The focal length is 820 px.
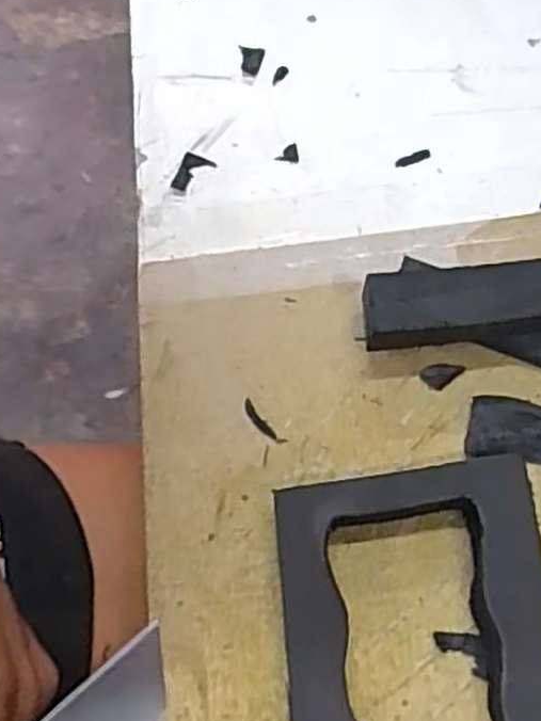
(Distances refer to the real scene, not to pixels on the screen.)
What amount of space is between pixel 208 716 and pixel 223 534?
0.170ft

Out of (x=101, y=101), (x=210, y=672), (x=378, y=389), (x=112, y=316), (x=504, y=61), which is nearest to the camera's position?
(x=210, y=672)

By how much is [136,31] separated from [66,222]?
2.565 ft

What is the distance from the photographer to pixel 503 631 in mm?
246

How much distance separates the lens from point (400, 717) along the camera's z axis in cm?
26.2

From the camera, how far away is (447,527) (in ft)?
0.918

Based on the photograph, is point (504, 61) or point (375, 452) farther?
point (504, 61)

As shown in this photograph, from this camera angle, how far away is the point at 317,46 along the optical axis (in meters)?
0.362

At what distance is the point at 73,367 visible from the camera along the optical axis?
107.1 centimetres

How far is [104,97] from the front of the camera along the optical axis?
1.213 metres

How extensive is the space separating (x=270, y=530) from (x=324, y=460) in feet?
0.096

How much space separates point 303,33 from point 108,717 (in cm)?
28.7

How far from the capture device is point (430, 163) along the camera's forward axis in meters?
0.337

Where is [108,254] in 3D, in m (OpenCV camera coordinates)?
(-0.213, -0.144, 1.123)

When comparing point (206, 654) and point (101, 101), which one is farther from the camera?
point (101, 101)

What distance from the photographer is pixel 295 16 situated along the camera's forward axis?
36.8 cm

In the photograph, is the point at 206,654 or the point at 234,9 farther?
the point at 234,9

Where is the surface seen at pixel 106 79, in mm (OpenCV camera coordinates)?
(-246, -423, 1230)

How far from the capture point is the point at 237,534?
0.285 metres

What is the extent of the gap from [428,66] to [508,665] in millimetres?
246

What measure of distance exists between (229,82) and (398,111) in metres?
0.077

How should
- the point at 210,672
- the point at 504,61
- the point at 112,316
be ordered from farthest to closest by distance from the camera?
the point at 112,316 → the point at 504,61 → the point at 210,672

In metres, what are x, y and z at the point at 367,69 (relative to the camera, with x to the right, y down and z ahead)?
(0.043, -0.130, 0.354)
